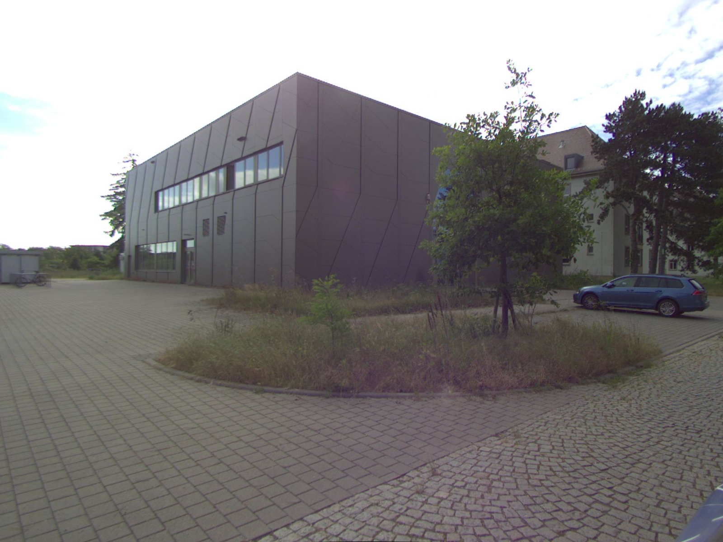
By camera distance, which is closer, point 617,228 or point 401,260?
point 401,260

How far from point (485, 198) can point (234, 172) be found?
762 inches

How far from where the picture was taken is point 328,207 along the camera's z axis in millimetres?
21840

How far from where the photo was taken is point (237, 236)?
82.3ft

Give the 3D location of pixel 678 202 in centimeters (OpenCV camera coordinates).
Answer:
(3084, -644, 4303)

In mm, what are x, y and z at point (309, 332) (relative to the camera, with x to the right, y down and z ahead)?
(-889, 1004, 7679)

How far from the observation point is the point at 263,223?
74.8ft

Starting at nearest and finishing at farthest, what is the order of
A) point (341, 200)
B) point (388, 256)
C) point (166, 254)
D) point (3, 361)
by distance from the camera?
point (3, 361)
point (341, 200)
point (388, 256)
point (166, 254)

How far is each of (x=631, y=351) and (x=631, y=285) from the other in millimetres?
10465

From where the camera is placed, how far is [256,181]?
2353 centimetres

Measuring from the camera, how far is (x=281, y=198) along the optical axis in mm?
21483

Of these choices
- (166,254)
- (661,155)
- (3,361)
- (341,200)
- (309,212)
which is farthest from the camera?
(661,155)

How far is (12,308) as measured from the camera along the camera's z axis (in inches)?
587

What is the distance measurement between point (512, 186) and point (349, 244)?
13.6 meters

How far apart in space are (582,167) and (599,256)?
9.69 meters

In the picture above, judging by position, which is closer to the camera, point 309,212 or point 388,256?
point 309,212

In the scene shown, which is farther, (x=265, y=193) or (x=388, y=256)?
(x=388, y=256)

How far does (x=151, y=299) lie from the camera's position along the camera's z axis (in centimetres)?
1772

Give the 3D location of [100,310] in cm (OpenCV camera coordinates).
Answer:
(-806, 118, 1401)

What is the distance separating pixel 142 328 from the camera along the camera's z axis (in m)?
10.5

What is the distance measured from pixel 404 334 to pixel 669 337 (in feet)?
25.2

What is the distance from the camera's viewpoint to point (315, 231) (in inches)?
840

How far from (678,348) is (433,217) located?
233 inches
